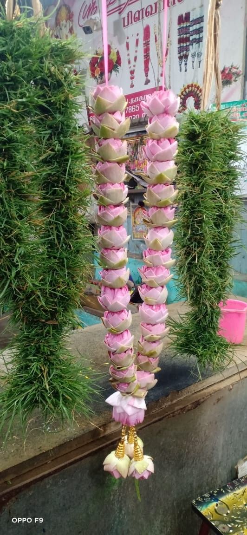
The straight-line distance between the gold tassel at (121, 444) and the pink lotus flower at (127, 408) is 9 centimeters.
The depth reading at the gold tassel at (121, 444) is 101 centimeters.
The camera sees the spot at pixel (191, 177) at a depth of 115 centimeters.
